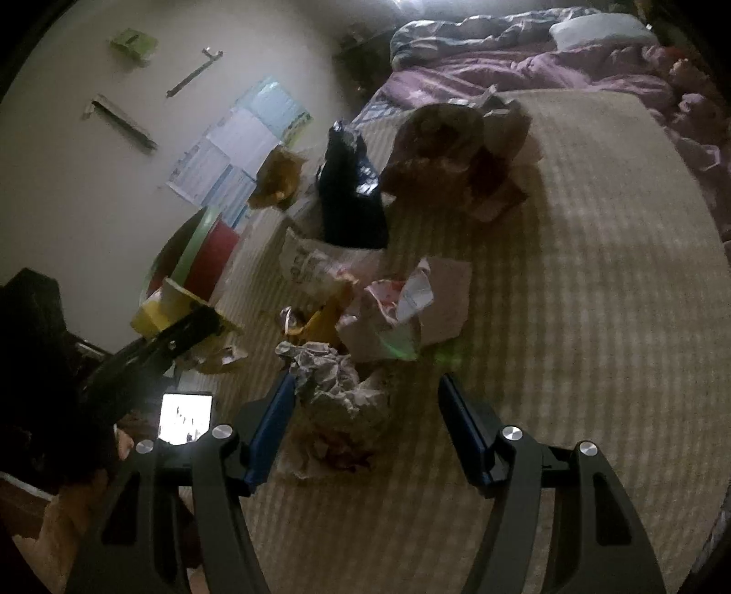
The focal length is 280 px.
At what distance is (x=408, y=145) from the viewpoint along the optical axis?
0.17 metres

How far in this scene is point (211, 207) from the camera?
37.1 centimetres

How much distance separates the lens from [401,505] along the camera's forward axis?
0.13 metres

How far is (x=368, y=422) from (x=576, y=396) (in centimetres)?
10.6

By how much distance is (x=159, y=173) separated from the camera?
113.2 centimetres

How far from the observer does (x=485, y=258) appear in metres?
0.17

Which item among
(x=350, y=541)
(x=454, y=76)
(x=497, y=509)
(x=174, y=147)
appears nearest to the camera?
(x=497, y=509)

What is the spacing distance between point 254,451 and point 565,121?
325 millimetres

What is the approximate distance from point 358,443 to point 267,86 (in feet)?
7.52

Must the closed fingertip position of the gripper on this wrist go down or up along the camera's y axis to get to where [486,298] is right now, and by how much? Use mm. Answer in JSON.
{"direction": "up", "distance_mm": 42}

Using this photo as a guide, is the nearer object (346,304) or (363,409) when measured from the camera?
(363,409)

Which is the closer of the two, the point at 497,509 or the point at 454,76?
the point at 497,509

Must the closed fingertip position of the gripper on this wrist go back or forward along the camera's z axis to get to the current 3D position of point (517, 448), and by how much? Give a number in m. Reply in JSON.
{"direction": "back", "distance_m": 0.064}

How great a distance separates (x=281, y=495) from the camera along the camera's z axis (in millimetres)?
166

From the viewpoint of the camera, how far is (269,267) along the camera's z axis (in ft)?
0.95

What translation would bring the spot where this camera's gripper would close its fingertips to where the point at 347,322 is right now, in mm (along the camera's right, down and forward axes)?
(-10, -30, 2)

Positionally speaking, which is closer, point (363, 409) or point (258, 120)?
point (363, 409)

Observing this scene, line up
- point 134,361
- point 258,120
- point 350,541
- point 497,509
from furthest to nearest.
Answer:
1. point 258,120
2. point 350,541
3. point 134,361
4. point 497,509

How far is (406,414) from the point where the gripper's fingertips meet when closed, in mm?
39

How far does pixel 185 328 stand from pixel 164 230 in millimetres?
1571

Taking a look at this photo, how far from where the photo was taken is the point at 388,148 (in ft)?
0.92

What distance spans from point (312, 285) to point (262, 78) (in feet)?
7.24

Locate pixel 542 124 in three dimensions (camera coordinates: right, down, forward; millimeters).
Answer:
(167, -172, 182)

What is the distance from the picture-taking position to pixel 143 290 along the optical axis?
0.41 metres

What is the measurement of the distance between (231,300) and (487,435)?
312 mm

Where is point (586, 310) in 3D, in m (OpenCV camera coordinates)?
(0.121, 0.001, 0.119)

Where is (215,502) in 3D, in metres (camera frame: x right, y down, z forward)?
(-0.035, 0.045, 0.046)
